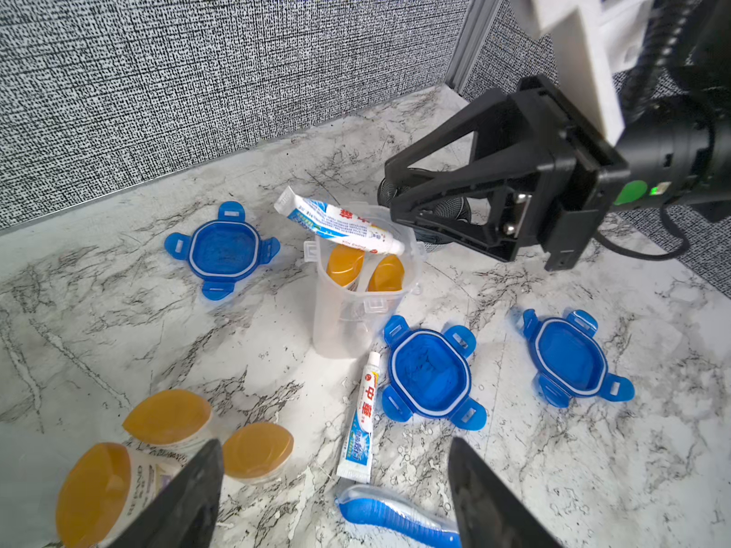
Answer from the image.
**Up or down in my own frame, to aim at the blue toothbrush at (394, 517)?**
down

**Which way must you shift to be aligned with the blue toothbrush at (394, 517): left or right?**
right

**What's the lateral misalignment of the white toothpaste tube at (338, 223) relative to the jaws?**
right: 0.007 m

**Vertically, in the gripper's view, how far is the white toothpaste tube at (338, 223) from the jaws' center line?**
up: 0.026 m

